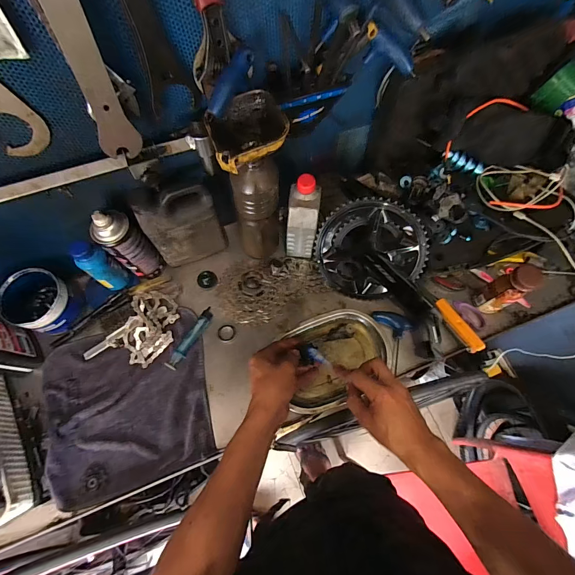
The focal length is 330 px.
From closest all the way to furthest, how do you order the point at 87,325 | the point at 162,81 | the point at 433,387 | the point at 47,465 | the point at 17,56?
the point at 17,56
the point at 162,81
the point at 47,465
the point at 87,325
the point at 433,387

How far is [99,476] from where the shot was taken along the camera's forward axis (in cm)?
52.4

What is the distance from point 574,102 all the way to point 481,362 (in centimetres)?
85.7

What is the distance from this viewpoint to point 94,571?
41.56 inches

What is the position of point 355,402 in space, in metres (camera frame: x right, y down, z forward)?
(0.098, 0.167, 0.471)

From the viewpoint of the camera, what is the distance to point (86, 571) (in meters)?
1.048

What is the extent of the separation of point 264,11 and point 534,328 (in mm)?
1021

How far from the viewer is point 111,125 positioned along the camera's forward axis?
0.388 meters

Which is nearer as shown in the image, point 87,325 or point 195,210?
point 195,210

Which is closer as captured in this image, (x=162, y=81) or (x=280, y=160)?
(x=162, y=81)

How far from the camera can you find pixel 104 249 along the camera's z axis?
0.543m

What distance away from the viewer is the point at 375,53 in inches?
17.24

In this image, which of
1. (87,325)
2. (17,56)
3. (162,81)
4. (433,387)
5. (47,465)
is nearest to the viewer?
(17,56)

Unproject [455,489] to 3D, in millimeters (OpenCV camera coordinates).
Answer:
(202, 242, 391)

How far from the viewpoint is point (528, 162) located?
0.664 meters

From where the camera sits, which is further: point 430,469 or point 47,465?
point 47,465

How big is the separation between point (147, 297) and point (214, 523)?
40.5 cm

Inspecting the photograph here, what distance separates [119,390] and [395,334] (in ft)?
1.690

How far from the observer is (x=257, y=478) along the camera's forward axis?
40.0cm

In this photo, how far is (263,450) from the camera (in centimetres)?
41.3

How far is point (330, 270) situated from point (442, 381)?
0.930 metres

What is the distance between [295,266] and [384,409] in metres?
0.332

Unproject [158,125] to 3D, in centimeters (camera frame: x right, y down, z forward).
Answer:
(-17.3, -21.7, 43.8)
